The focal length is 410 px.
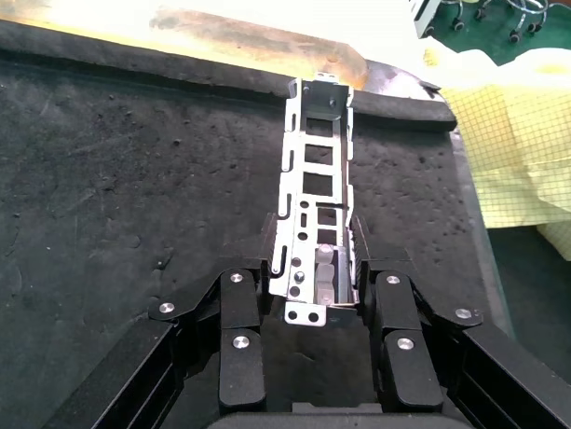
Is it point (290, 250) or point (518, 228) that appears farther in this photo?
point (518, 228)

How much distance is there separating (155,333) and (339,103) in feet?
0.408

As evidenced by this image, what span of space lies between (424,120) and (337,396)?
18.4 cm

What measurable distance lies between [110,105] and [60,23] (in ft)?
0.222

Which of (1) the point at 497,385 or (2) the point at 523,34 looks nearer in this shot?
(1) the point at 497,385

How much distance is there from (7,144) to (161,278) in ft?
0.333

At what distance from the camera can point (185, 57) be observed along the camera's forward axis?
24.5 centimetres

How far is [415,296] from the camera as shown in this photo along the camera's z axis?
0.370ft

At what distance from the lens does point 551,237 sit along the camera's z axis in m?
0.353

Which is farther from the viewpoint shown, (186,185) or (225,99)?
(225,99)

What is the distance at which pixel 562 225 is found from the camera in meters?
0.340

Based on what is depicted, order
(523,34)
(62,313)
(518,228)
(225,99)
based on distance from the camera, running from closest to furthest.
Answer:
(62,313), (225,99), (518,228), (523,34)

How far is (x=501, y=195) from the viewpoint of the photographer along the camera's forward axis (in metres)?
0.353

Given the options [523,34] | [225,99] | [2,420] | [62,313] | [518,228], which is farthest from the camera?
[523,34]

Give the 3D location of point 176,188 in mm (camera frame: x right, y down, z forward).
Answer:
(-55, -13, 207)

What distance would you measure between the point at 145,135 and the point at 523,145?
0.305 meters

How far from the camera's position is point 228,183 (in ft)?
0.711

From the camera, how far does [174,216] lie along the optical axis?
0.199m

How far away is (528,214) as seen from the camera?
1.129 feet

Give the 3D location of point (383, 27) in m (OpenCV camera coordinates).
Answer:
(0.087, -0.166, 0.361)

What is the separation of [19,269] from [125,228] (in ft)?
0.147

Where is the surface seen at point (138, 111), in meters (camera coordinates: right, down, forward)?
(-0.081, -0.057, 0.226)

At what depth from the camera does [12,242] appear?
0.174 metres
